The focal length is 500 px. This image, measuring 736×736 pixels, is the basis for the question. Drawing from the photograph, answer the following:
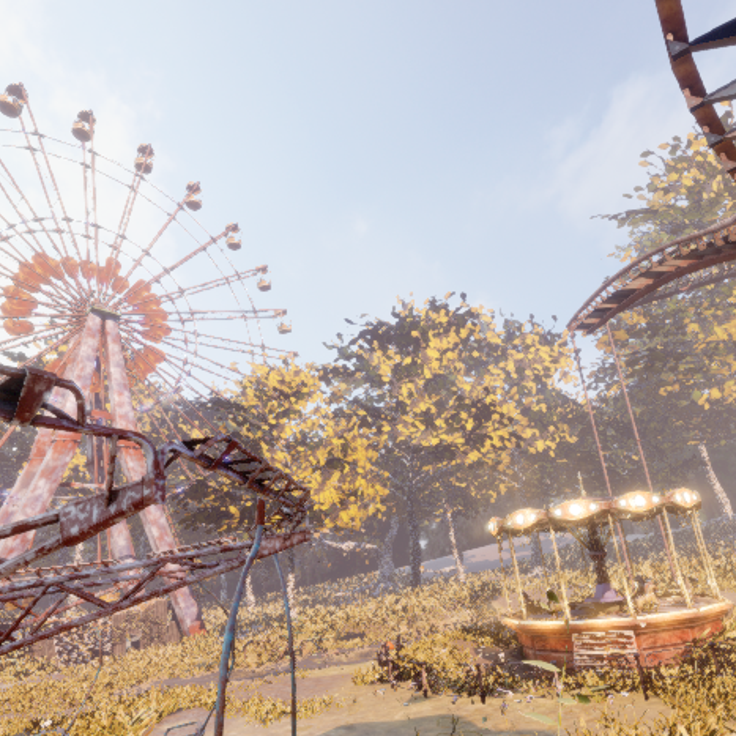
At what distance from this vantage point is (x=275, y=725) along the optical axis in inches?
500

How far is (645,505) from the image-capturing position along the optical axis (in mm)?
15568

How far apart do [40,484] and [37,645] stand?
10.4 m

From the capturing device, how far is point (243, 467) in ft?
102

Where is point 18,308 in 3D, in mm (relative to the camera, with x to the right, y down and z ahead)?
(-26668, -4310, 41023)

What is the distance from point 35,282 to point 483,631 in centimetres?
4404

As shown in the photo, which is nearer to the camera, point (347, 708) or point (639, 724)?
point (639, 724)

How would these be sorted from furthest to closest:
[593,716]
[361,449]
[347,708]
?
[361,449]
[347,708]
[593,716]

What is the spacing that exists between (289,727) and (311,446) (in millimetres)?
29236

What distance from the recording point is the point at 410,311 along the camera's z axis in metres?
53.0

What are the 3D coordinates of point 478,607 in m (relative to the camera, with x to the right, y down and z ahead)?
(7.95, 17.22, 34.17)

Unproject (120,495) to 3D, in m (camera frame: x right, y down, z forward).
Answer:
(-0.98, 0.52, 2.03)

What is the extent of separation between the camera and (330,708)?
45.4 ft

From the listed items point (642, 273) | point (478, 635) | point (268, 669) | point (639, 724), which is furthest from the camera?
point (268, 669)

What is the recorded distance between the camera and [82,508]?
6.82 ft

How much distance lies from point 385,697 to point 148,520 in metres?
29.9

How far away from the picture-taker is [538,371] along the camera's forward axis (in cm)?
7047

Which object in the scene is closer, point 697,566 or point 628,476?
point 697,566

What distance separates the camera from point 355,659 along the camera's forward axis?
25.2 meters

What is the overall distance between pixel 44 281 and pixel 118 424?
43.9 ft

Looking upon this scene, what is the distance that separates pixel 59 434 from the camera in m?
37.2

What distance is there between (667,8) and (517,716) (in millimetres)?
13337
